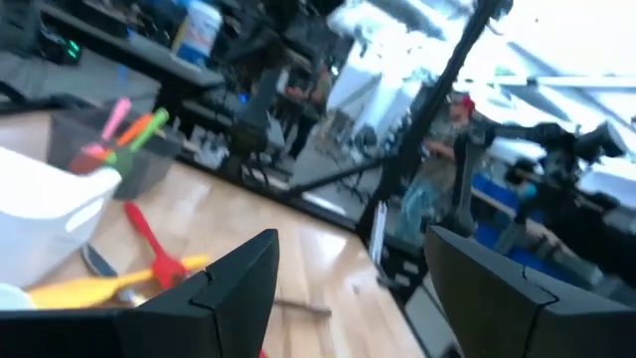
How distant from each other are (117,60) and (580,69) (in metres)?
3.979

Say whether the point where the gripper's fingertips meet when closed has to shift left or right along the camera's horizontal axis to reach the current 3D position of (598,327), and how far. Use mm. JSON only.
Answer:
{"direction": "right", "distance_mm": 30}

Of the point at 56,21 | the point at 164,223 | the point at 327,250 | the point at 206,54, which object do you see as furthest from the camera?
the point at 206,54

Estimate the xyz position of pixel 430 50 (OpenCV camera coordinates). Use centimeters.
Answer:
(157.5, -188.7, 457.1)

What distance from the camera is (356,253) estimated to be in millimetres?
707

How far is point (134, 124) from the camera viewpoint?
1.943 feet

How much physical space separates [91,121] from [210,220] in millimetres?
246

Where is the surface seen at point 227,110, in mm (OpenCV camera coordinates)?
(-310, -237, 1065)

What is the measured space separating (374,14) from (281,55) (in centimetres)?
453.1

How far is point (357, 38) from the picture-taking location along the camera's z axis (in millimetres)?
4494

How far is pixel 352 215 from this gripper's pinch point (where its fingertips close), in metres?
0.772

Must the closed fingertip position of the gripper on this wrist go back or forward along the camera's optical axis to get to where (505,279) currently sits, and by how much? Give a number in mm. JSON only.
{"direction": "back", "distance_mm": 42}

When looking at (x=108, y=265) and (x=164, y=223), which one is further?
(x=164, y=223)

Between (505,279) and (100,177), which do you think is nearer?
(505,279)

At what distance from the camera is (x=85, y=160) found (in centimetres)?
42.4

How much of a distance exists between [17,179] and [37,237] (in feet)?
0.451

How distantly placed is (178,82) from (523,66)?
397.5 centimetres

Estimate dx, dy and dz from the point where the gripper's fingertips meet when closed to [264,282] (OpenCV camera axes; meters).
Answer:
(-0.025, 0.008, -0.022)

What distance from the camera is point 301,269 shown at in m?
0.530

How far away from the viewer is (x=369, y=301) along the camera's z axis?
538 millimetres

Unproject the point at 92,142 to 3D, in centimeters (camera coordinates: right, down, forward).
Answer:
(-29.9, -5.2, 41.9)

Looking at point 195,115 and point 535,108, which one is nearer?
point 195,115

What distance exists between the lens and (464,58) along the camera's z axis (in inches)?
28.40

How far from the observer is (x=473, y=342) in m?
0.079

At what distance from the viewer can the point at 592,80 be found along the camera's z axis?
298.0 cm

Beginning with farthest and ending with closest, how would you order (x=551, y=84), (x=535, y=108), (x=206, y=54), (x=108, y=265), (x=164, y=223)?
1. (x=535, y=108)
2. (x=551, y=84)
3. (x=206, y=54)
4. (x=164, y=223)
5. (x=108, y=265)

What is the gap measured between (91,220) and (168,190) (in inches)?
8.90
